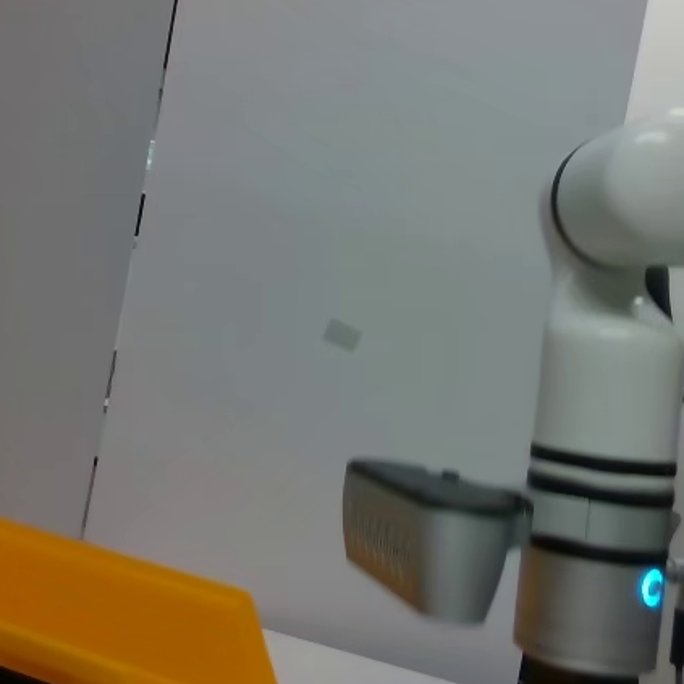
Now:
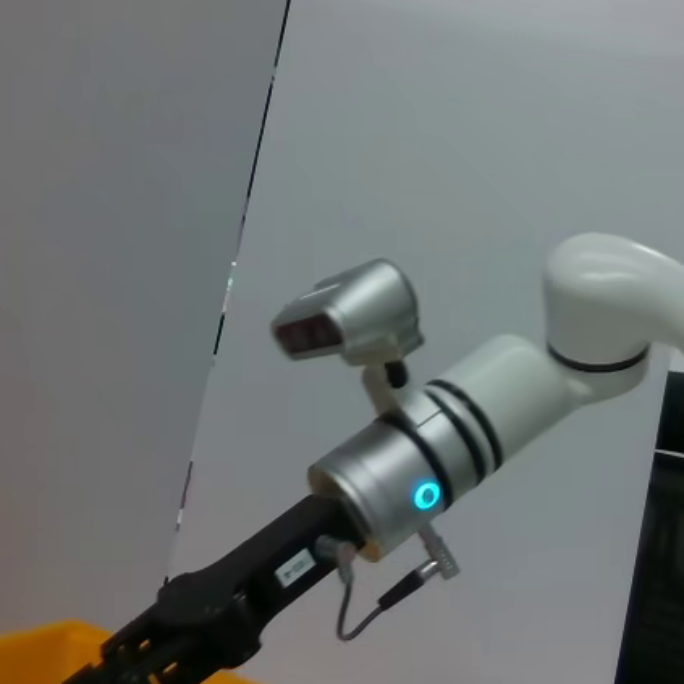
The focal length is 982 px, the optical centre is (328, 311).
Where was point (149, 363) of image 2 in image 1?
[65, 249]
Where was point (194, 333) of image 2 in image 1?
[113, 217]
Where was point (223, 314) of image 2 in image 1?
[144, 196]
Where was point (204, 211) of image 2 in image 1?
[117, 84]
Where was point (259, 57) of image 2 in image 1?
out of view
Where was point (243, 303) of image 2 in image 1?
[164, 184]
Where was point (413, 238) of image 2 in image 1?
[341, 113]
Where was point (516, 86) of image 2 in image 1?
out of view
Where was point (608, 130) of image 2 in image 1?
out of view
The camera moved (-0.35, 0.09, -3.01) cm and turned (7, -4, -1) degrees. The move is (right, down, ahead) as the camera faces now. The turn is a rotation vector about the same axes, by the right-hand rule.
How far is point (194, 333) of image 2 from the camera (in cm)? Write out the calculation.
Same point in image 1: (113, 217)
Lens distortion: small
Without the rotation = (113, 217) rotated by (-7, 4, 1) degrees = (185, 335)
Parallax in x = 185 - 194 = -9 px, too small to triangulate
Depth by eye ~ 89.8 cm
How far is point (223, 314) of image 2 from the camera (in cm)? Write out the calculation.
Same point in image 1: (144, 196)
Lens distortion: small
Without the rotation = (144, 196) rotated by (-7, 4, 1) degrees = (216, 315)
Parallax in x = 216 - 223 = -7 px, too small to triangulate
Depth by eye ~ 93.9 cm
